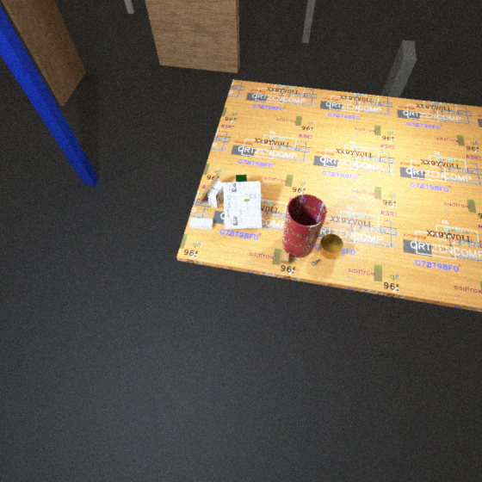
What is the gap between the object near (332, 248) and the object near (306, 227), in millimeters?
12

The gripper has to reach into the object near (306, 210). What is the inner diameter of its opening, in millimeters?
114

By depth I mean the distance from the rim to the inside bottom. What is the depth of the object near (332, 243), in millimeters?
54

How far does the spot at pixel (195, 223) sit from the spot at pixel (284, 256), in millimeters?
345

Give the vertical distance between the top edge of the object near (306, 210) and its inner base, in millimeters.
209

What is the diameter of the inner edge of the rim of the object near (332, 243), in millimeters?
76

